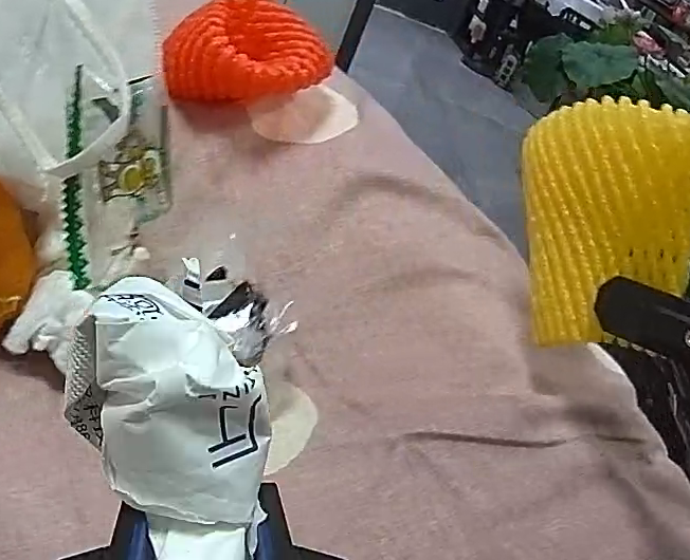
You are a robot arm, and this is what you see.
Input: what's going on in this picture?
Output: a gripper is holding a crumpled white wrapper with black print over a pink cloth, with some other litter, a red foam net and a yellow foam net nearby.
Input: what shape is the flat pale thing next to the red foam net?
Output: it's roundish, like a flat disc.
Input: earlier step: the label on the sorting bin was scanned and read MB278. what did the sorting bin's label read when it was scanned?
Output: it read MB278
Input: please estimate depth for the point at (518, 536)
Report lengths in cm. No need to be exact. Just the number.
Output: 18
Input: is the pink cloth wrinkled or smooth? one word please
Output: wrinkled
